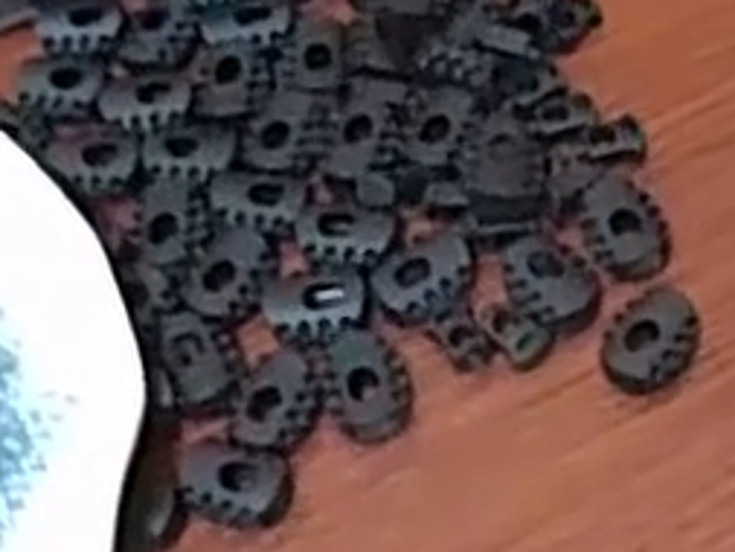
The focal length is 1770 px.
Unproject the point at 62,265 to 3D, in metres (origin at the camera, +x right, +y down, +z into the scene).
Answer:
(-0.063, -0.002, 0.376)

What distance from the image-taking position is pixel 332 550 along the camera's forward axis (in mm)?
360

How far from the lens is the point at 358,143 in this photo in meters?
0.394

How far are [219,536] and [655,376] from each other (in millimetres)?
94

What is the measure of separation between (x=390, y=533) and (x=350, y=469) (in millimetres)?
16

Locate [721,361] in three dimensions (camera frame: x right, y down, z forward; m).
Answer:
(0.073, 0.018, 0.361)

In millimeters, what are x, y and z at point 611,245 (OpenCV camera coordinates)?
(52, -6, 372)

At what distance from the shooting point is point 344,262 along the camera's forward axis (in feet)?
1.246

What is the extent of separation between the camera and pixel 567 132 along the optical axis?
386mm

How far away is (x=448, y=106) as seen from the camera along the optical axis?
393mm

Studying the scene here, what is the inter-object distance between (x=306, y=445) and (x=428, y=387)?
0.028 metres

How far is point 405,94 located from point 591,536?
0.361ft

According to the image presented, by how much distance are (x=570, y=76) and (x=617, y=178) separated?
32mm

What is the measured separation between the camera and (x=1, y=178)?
1.275 feet

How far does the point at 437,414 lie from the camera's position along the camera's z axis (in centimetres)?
36.5

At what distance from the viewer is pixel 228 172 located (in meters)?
0.396

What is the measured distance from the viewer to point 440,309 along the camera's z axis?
372 mm
